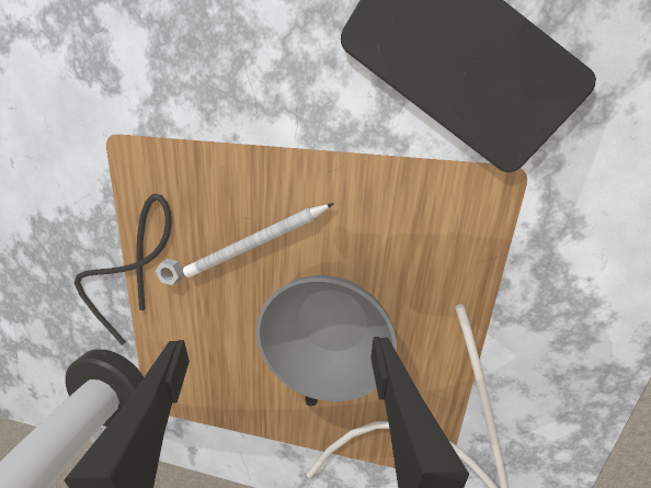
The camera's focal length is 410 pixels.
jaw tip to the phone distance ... 20.7cm.
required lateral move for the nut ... Left.
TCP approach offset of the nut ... 18.6cm.
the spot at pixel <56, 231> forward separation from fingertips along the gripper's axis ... 22.4cm.
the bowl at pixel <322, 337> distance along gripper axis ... 14.2cm.
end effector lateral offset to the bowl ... Right by 2.7cm.
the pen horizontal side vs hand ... Left.
